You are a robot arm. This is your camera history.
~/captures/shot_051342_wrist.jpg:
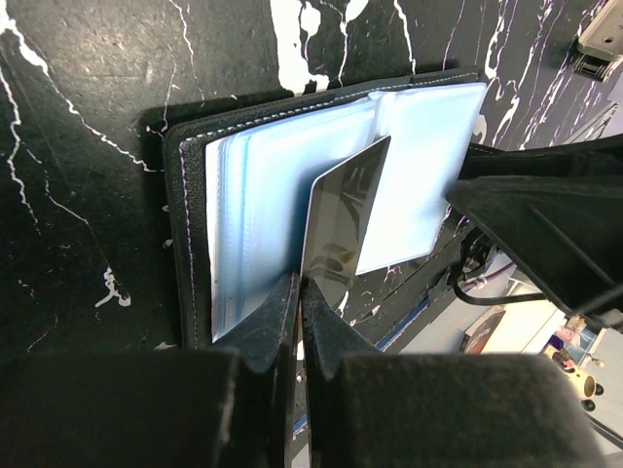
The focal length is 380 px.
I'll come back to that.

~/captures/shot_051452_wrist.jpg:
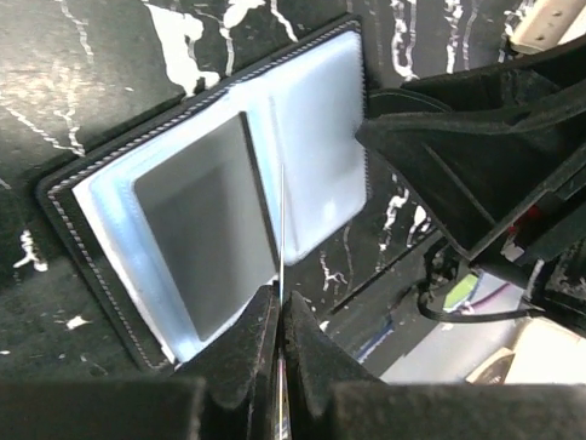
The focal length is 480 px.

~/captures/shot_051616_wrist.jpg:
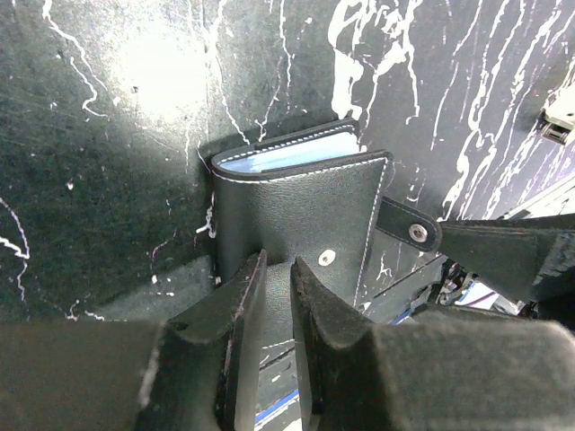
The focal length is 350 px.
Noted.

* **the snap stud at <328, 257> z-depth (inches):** 7
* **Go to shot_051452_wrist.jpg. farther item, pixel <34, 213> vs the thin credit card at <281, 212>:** thin credit card at <281, 212>
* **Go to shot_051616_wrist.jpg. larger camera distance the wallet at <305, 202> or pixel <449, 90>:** pixel <449, 90>
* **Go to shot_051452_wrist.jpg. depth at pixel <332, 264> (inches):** 11
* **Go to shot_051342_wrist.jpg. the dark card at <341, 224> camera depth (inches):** 6
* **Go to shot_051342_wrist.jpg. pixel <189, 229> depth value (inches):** 4
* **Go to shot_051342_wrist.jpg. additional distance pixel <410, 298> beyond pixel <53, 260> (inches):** 9
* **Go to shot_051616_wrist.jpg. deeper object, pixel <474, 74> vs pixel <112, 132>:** pixel <474, 74>
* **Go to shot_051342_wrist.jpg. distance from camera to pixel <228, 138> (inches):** 4
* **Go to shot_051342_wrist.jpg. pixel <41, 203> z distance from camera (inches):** 3
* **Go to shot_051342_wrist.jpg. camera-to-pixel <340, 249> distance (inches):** 6
